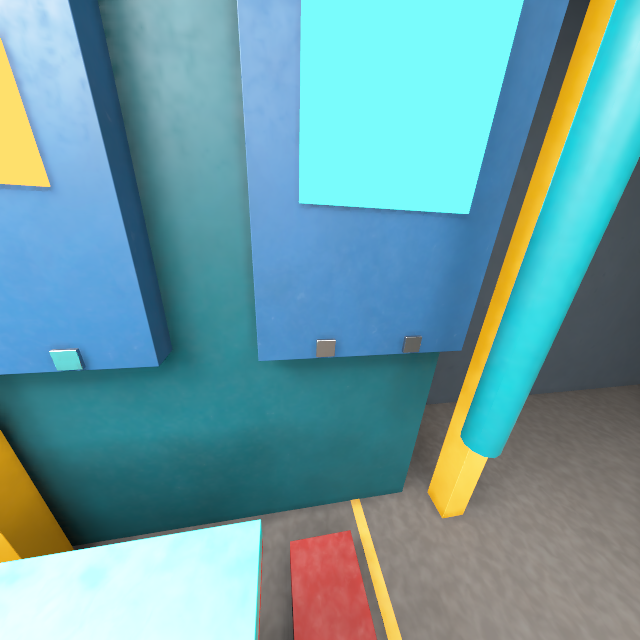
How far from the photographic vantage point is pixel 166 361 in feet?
2.574

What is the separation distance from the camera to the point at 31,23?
408 millimetres

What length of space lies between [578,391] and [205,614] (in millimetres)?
3239

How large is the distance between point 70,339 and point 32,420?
0.450 m

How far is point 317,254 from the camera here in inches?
25.18

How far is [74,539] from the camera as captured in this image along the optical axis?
3.331ft

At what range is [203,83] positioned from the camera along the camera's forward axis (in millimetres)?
546

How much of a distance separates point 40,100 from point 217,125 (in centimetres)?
31.3

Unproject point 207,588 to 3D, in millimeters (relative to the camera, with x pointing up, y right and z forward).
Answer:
(-434, -182, 380)

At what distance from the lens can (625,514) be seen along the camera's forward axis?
1251mm

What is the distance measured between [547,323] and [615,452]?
2129 mm

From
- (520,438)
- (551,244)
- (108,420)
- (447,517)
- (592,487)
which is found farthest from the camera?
(520,438)

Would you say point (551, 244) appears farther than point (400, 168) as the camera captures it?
No

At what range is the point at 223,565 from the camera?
406 millimetres

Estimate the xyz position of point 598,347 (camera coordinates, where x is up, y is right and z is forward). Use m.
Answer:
(-0.242, 2.450, 2.068)

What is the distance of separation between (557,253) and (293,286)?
0.565 meters

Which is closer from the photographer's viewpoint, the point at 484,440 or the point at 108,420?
the point at 484,440

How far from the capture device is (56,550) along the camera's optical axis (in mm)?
930

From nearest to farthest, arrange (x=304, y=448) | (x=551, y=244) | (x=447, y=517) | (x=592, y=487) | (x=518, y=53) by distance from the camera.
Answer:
(x=551, y=244) < (x=518, y=53) < (x=304, y=448) < (x=447, y=517) < (x=592, y=487)

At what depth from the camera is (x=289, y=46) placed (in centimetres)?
47.5

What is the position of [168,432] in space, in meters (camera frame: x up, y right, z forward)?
(-0.427, -0.575, 0.892)

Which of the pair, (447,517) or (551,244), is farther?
(447,517)

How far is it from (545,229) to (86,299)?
3.372 feet
